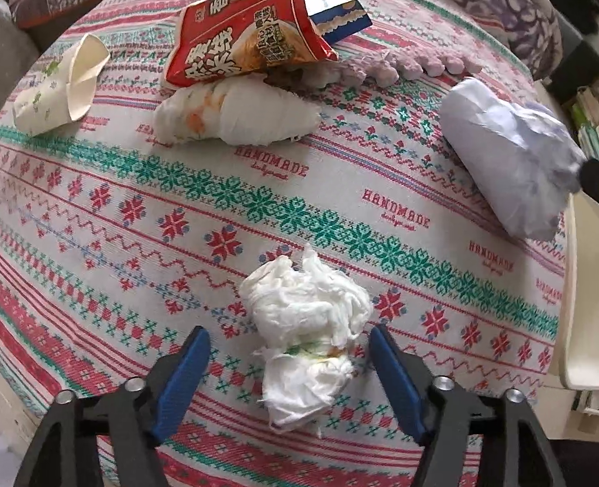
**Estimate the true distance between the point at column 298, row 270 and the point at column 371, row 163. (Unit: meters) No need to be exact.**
That's roughly 0.07 meters.

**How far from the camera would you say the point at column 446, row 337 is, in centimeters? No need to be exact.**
It's roughly 12 centimeters from the lens.

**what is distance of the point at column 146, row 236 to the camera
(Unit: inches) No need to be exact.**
Around 5 inches.

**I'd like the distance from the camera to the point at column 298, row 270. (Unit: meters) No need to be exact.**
0.12 meters from the camera.

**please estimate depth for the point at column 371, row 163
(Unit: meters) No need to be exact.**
Maybe 0.14 meters.

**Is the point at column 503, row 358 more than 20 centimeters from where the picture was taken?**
No.

